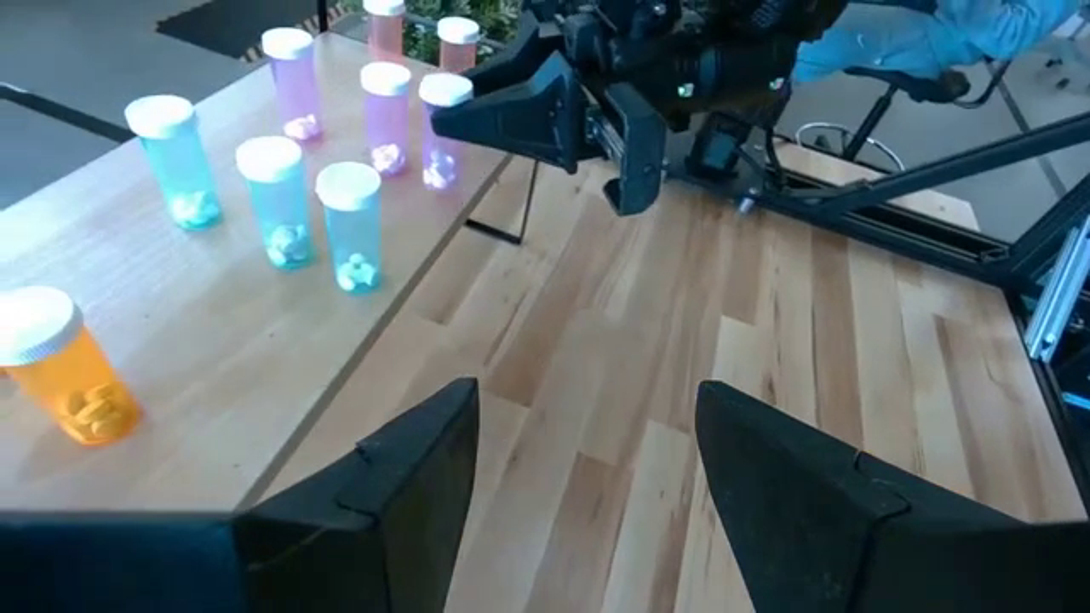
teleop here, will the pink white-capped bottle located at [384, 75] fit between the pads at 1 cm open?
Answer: No.
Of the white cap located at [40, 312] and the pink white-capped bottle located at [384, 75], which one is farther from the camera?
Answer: pink white-capped bottle
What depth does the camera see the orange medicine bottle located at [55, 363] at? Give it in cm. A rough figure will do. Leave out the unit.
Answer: 17
